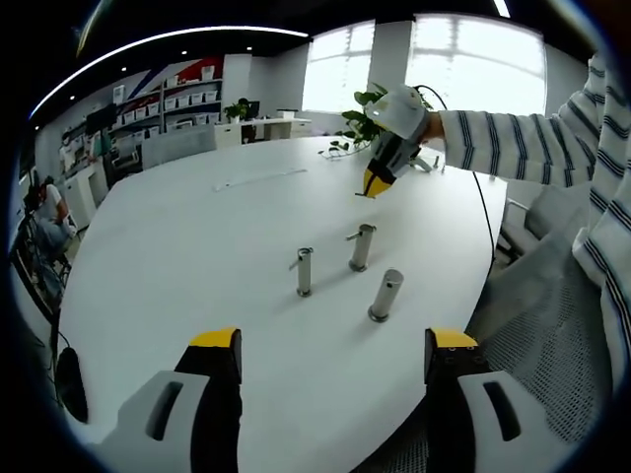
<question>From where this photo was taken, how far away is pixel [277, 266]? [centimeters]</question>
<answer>27.8</answer>
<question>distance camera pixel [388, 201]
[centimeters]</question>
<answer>49.3</answer>
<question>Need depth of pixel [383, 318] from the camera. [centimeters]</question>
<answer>22.1</answer>
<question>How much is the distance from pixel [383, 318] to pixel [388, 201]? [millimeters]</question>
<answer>341</answer>
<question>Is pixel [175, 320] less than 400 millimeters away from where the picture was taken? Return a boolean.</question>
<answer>True</answer>
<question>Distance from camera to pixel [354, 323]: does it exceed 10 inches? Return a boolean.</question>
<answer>False</answer>
